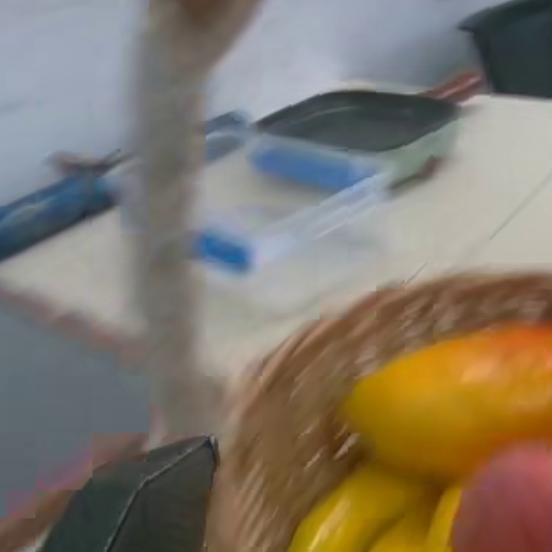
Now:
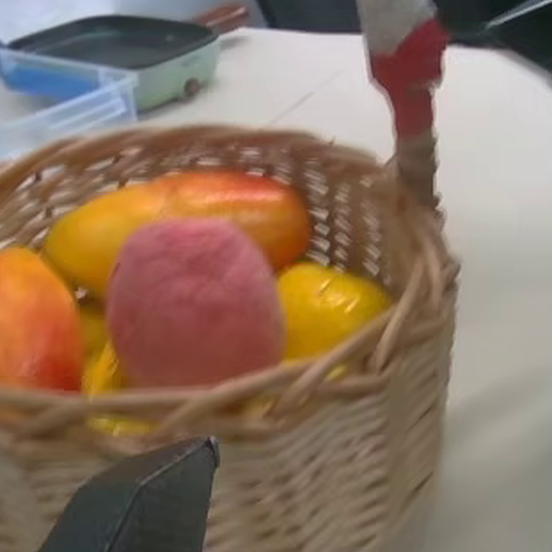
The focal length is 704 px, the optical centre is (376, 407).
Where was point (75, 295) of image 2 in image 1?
[391, 462]
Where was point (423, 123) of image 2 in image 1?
out of view
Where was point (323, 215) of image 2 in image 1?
out of view
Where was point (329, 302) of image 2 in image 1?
out of view
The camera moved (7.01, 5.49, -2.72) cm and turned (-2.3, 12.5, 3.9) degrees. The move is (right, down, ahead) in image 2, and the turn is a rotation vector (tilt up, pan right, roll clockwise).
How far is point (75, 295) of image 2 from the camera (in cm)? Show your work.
In image 1: (391, 462)
Lens distortion: small
Without the rotation = (391, 462) rotated by (2.3, -12.5, -3.9) degrees = (239, 438)
Shift in x = 239 - 75 = 164 px
Pixels from centre = 239 - 376 = -137 px
Depth = (focal length × move right - pixels from centre × move ahead) / shift = (704 × 7.01 - (-137) × (-2.72)) / 164 = (4935.04 - 372.64) / 164 = 4562.4 / 164 = 27.8 cm
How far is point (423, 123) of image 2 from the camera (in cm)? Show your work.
In image 1: out of view, so can't triangulate
Depth by eye ≈ 22.2 cm
